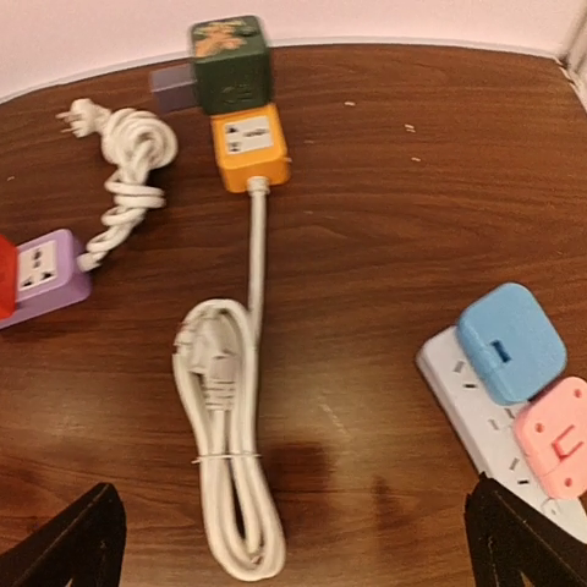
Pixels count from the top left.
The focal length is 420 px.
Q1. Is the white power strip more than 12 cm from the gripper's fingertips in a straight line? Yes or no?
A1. yes

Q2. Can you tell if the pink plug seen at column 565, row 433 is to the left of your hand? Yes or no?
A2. no

